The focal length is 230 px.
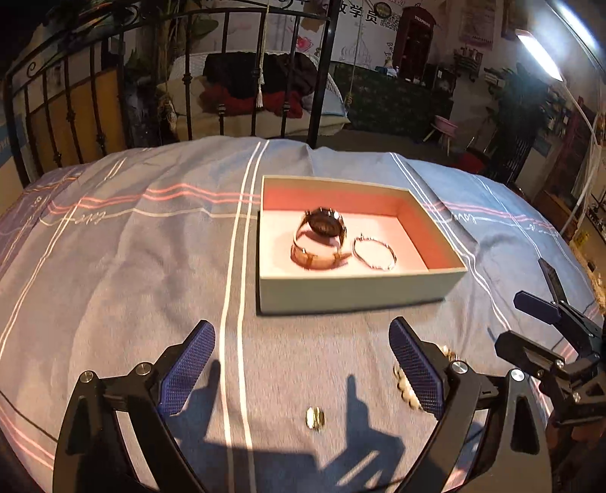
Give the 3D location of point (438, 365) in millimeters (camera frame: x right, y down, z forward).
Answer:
(50, 41, 69)

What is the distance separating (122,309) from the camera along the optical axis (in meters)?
0.157

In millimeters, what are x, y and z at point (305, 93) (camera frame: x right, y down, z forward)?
(15, -1044, 1230)

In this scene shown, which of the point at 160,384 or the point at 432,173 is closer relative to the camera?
the point at 160,384

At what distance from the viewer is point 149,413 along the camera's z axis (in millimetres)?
44

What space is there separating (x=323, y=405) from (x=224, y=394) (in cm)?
6.8

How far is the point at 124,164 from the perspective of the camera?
323 millimetres

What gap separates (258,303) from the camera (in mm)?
193

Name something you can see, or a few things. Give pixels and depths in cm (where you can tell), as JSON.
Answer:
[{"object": "open box", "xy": [356, 292], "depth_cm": 18.1}, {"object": "thin silver bangle", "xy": [374, 253]}, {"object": "wristwatch", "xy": [320, 237], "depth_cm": 26.6}, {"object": "small gold ring", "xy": [315, 418]}]

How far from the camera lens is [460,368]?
63 mm

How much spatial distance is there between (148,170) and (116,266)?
205 mm

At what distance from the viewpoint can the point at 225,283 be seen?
0.198 m

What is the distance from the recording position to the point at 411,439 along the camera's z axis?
0.117 meters

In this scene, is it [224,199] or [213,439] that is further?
[224,199]

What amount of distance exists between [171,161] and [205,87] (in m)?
1.213

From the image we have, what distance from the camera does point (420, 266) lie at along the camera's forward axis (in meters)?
0.256

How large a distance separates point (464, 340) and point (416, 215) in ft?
0.542

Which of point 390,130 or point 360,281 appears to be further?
point 390,130
